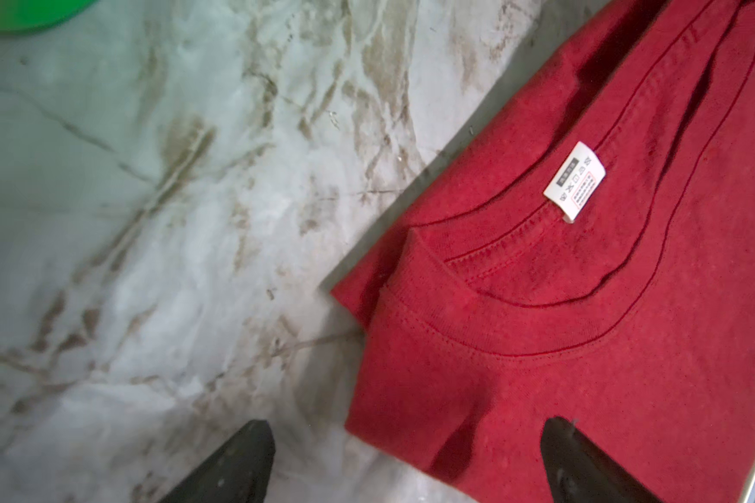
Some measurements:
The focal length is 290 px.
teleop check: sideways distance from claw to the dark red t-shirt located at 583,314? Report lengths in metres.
right by 0.076
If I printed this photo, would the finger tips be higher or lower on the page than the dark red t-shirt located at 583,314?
lower
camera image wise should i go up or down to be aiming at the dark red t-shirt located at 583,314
up
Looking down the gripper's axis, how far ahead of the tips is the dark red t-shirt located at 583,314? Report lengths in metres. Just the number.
0.042
